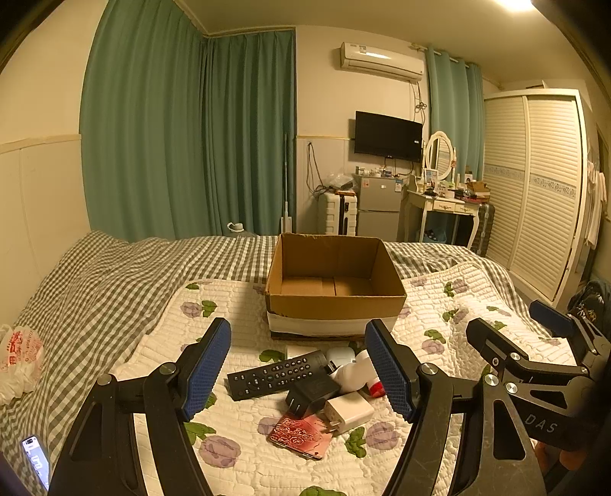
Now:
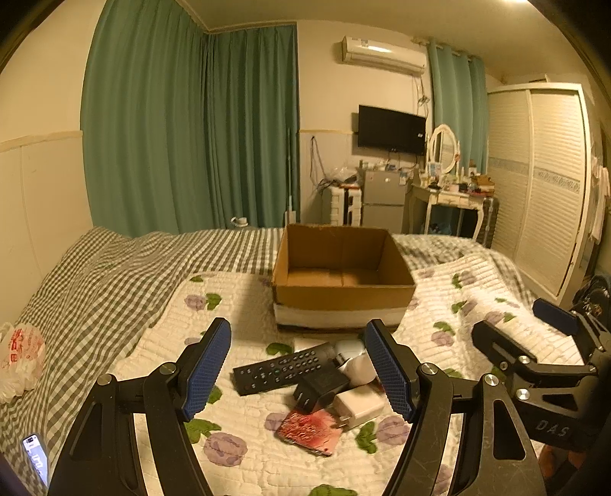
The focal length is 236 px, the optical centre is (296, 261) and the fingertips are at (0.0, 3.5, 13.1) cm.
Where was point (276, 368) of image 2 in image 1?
[269, 374]
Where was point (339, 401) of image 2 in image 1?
[330, 407]
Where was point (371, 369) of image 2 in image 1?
[364, 374]
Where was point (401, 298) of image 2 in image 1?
[392, 307]
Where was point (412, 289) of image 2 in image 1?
[403, 298]
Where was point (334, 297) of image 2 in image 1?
[326, 306]
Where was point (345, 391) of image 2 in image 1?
[336, 397]
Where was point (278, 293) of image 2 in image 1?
[271, 302]
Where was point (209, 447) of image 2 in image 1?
[205, 449]
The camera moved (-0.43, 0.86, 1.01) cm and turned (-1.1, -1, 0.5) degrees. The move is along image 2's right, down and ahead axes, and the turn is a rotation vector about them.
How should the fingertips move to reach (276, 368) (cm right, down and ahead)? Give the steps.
In image 1: (269, 374)
Lens distortion: small
Without the rotation = (269, 374) rotated by (1.1, 1, -0.5) degrees = (274, 368)
Disparity in x = 274 − 276 = -2 px, too small to triangulate
Depth ≈ 29.7 cm
Right of the camera ≈ -2.7 cm
Down from the camera ≈ 14.6 cm
Offset = (right, down, depth) − fingertips = (-2.7, 14.6, 29.7) − (0.0, 3.5, 13.1) = (-2.7, 11.1, 16.6) cm
Would the fingertips close on that exact spot? no
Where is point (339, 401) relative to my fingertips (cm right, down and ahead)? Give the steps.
In image 1: (330, 407)
Lens distortion: too large to triangulate
Depth ≈ 25.7 cm
Right of the camera ≈ 5.5 cm
Down from the camera ≈ 17.8 cm
Offset = (right, down, depth) − fingertips = (5.5, 17.8, 25.7) − (0.0, 3.5, 13.1) = (5.5, 14.3, 12.6) cm
Would the fingertips close on that exact spot? no
